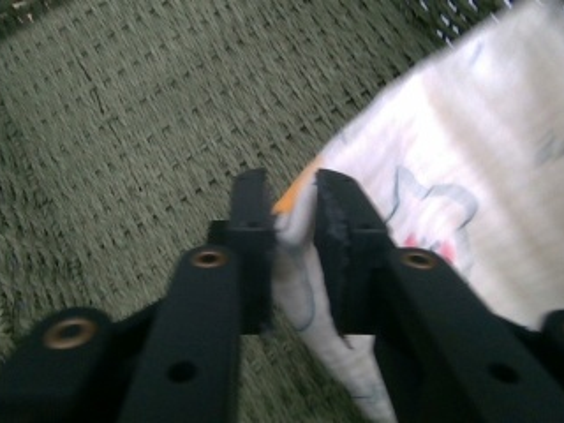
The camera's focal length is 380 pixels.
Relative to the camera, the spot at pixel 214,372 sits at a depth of 5.0 cm.
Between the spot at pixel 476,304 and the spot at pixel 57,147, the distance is 25.2 cm.
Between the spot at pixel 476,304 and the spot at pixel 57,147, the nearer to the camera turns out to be the spot at pixel 476,304.
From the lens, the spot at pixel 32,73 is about 25.0 cm away.
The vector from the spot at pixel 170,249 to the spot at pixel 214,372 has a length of 17.4 cm.
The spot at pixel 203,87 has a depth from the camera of 23.6 cm.
